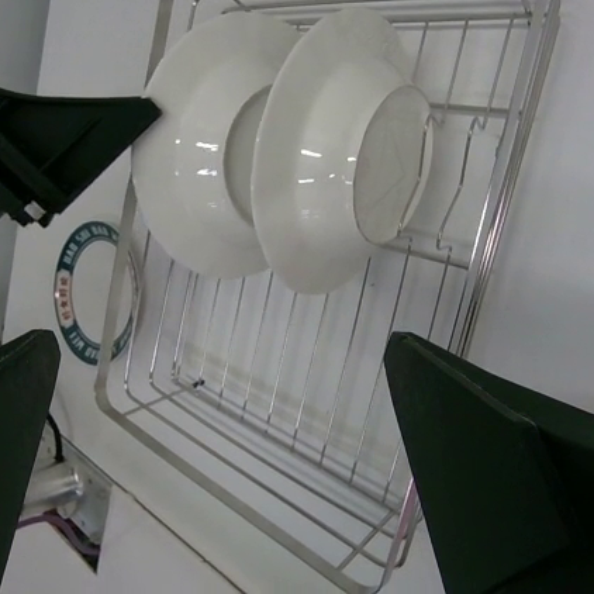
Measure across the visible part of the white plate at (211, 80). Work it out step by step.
True size ~ 16.1 cm
Edges: (190, 268), (227, 15)
Size in the image = sqrt((227 - 190)**2 + (268 - 15)**2) = 256 px
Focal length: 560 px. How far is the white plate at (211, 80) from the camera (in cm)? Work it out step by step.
Distance from the camera = focal length * true size / size in the image = 560 * 16.1 / 256 = 35.2 cm
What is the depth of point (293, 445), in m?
0.499
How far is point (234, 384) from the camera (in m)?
0.551
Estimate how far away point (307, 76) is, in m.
0.305
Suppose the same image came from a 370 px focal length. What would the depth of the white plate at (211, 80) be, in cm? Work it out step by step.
Distance from the camera = focal length * true size / size in the image = 370 * 16.1 / 256 = 23.3 cm
